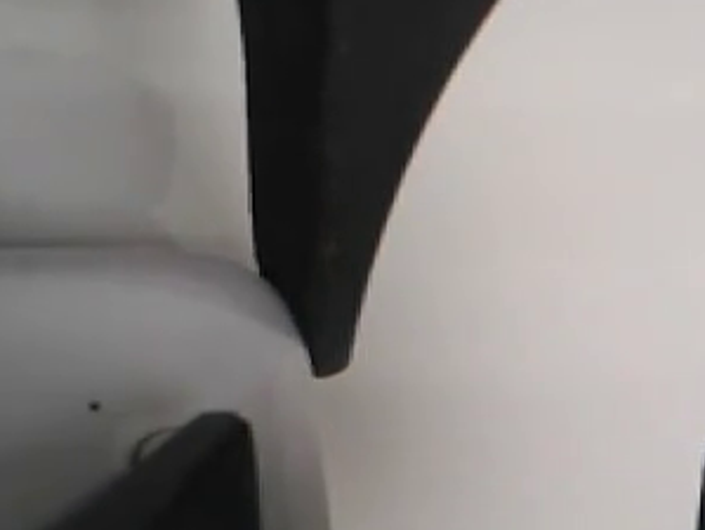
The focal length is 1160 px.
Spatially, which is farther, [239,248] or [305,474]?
[239,248]

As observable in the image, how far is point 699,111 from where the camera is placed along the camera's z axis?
201mm

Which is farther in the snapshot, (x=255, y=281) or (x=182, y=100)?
(x=182, y=100)

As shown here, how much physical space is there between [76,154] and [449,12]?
7.5 centimetres

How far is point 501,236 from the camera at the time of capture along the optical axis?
0.181 m

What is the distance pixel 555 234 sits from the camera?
183 millimetres

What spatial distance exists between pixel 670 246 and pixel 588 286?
0.059 ft

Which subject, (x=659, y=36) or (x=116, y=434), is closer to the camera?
(x=116, y=434)

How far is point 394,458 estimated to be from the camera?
16.3 cm

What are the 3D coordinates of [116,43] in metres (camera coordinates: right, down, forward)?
(-0.035, -0.033, 0.178)

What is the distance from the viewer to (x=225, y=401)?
133 millimetres

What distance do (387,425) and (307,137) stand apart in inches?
2.26

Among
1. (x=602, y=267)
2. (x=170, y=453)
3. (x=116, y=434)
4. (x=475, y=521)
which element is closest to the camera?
(x=170, y=453)

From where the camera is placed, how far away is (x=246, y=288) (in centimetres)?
13.9

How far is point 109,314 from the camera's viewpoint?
5.25 inches

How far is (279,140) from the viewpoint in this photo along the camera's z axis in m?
0.127

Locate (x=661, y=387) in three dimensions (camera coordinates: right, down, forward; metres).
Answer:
(0.048, 0.019, 0.177)

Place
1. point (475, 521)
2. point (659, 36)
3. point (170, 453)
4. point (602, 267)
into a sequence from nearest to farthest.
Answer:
point (170, 453)
point (475, 521)
point (602, 267)
point (659, 36)

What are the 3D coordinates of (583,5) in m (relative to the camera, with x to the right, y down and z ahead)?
(0.041, -0.046, 0.204)

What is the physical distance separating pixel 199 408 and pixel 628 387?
74 millimetres

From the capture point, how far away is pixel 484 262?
17.8 cm

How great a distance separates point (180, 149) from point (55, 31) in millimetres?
25
